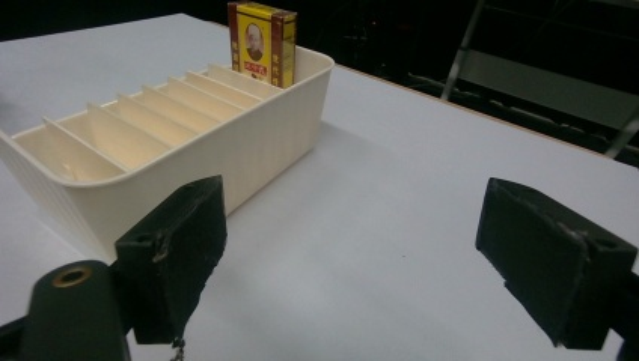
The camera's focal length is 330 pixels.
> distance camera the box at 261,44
about 11.9 inches
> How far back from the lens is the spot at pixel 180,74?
about 17.9 inches
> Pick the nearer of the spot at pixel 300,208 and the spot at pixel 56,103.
the spot at pixel 300,208
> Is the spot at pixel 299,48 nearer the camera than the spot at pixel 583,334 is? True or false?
false
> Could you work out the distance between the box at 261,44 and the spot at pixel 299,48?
about 1.4 inches
